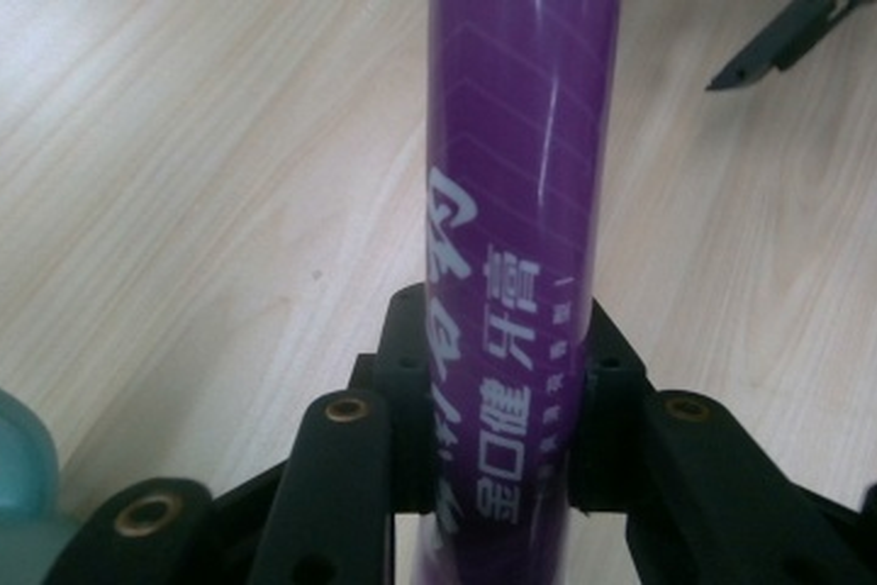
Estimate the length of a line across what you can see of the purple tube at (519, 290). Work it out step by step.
Real size ≈ 2.2 cm
Edges: (426, 288), (589, 293)
Size in the image = √((589 − 426)² + (293 − 288)²) = 163 px
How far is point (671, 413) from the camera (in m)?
0.072
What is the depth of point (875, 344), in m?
0.202
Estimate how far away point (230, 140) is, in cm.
21.4
